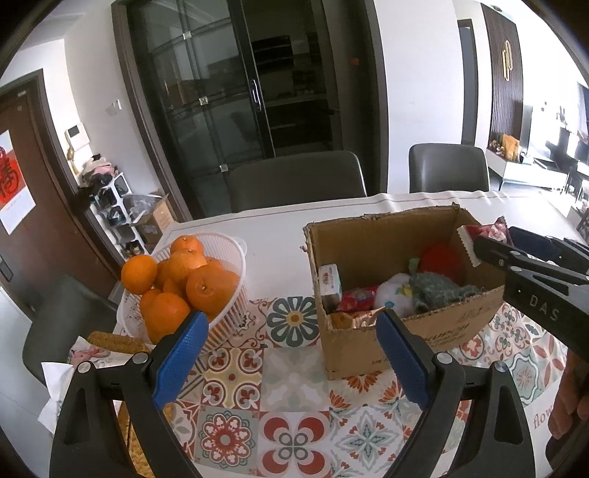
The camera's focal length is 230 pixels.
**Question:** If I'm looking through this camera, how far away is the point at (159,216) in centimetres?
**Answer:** 141

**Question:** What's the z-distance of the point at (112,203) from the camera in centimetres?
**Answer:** 124

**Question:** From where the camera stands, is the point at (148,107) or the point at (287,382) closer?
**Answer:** point at (287,382)

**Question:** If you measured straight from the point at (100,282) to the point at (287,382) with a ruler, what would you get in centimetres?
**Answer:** 196

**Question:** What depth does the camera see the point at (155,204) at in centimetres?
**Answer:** 138

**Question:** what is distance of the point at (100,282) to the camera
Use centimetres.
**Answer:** 139

